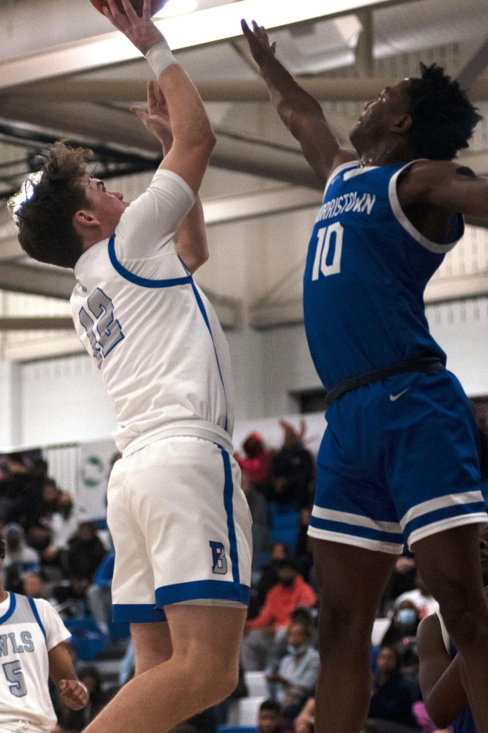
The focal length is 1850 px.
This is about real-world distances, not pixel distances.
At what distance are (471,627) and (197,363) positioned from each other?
1197 mm

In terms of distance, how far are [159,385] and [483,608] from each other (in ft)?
4.01

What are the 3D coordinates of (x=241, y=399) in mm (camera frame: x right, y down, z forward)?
(-41, 598, 33447)

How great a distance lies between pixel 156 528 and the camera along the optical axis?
5499mm

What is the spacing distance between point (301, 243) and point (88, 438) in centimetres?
561

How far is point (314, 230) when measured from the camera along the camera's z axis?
20.9 ft

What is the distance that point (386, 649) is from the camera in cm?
1665

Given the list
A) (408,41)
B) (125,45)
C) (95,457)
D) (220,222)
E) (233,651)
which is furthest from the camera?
(95,457)

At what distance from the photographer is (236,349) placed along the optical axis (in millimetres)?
33365

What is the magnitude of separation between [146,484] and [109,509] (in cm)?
36

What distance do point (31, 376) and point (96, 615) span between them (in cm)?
1286

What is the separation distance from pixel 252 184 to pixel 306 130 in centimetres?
2633

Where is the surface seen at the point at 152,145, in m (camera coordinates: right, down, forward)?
(-0.84, -2.03, 16.97)

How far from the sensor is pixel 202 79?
18.0 metres

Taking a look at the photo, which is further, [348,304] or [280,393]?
[280,393]

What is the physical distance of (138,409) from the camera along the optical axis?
19.2 ft

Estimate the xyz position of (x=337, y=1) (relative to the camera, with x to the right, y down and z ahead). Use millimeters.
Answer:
(605, -2356, 11920)

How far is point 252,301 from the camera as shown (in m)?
33.9

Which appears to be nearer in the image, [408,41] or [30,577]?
[408,41]

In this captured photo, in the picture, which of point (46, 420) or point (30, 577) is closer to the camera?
point (30, 577)

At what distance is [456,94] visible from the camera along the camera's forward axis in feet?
19.9

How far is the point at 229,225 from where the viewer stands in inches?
1362

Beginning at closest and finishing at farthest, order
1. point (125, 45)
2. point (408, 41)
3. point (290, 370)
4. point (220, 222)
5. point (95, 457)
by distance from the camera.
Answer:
point (125, 45), point (408, 41), point (220, 222), point (95, 457), point (290, 370)
